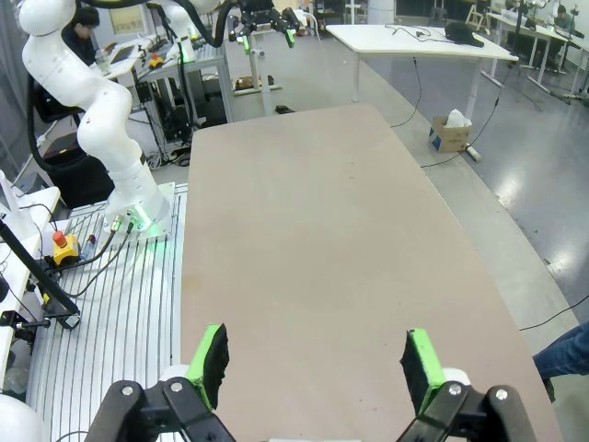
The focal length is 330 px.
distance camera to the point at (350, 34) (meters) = 1.75
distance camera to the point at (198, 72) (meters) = 2.46
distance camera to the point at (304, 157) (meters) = 0.87
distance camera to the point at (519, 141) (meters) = 2.41
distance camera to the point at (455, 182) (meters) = 2.09
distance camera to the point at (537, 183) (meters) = 2.03
